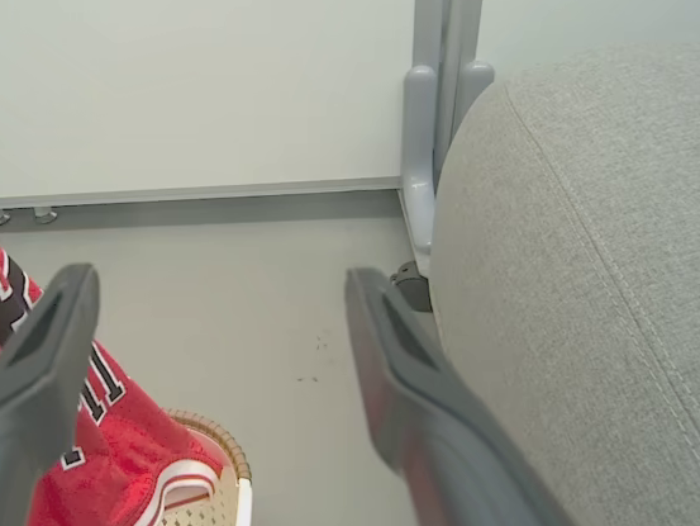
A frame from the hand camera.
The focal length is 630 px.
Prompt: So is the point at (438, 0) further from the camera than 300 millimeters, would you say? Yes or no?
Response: Yes.

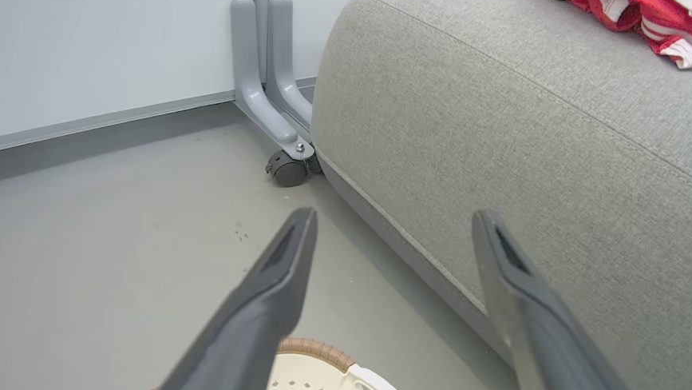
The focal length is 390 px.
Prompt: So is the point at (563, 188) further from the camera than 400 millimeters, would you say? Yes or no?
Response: No.

